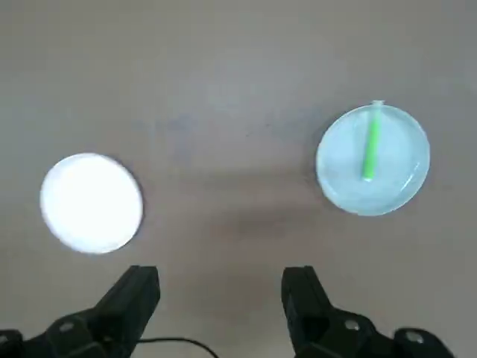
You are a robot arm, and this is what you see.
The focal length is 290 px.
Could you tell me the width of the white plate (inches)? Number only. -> 8
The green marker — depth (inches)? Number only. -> 19
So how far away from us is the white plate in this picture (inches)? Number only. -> 21
